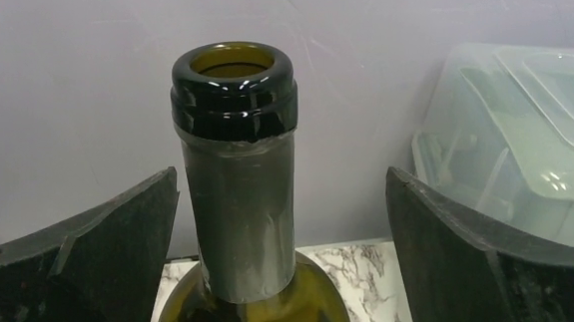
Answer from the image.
Q1. How far should I advance the hand so its fingertips are level with the translucent plastic box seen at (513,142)?
A1. 49 millimeters

Q2. Does the end effector need a leftward or rightward shift to align with the translucent plastic box?
A2. Right

